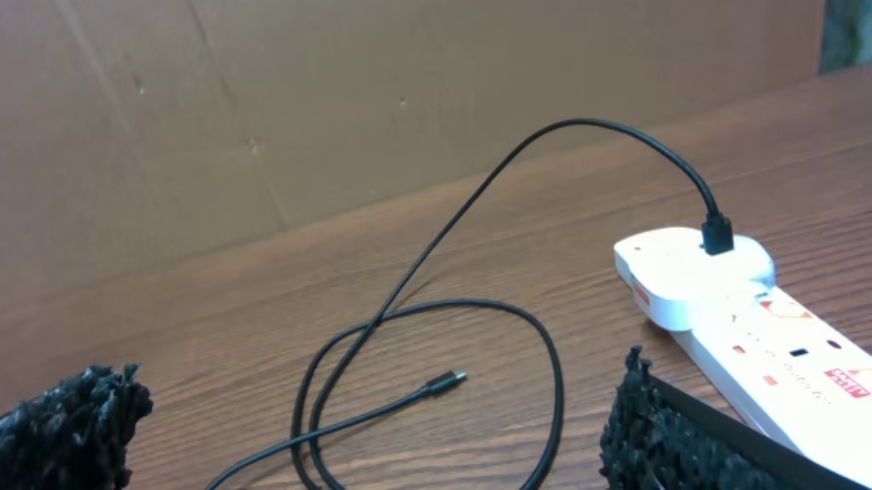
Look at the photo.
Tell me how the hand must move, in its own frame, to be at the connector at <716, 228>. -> Right 0.189 metres, then down 0.052 metres, then forward 0.177 metres
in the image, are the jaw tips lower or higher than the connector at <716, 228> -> Lower
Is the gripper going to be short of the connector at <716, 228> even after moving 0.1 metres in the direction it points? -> Yep
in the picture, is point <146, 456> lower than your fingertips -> Yep
